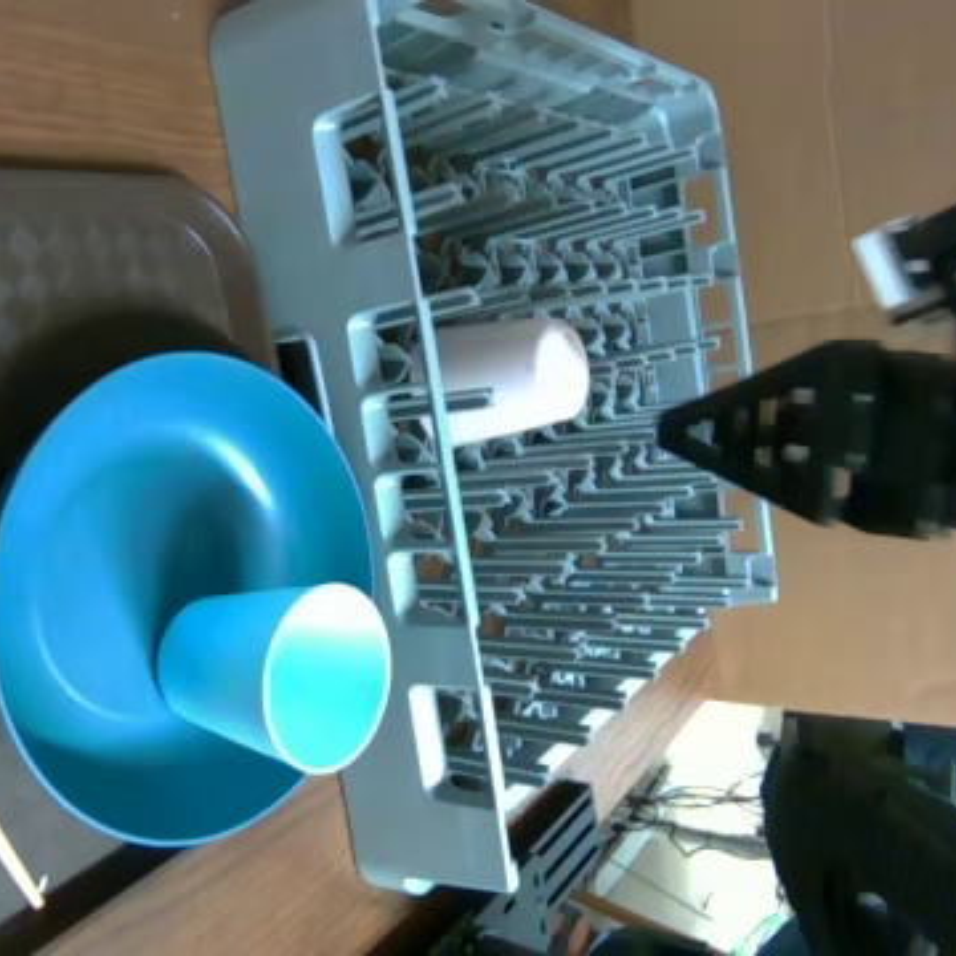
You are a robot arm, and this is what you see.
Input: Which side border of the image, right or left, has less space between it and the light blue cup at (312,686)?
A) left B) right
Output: A
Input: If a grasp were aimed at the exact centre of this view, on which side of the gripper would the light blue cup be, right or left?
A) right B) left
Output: B
